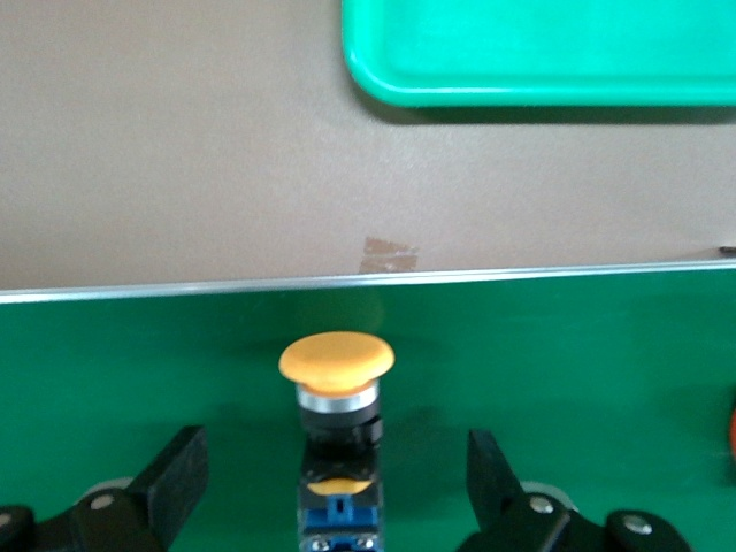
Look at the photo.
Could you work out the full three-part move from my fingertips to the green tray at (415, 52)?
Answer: Right by 35 millimetres, up by 168 millimetres, forward by 85 millimetres.
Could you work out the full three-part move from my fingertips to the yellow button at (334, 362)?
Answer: Left by 2 millimetres, up by 33 millimetres, back by 11 millimetres.
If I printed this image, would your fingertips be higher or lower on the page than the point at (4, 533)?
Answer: Higher.
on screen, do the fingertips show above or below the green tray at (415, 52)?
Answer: Below.
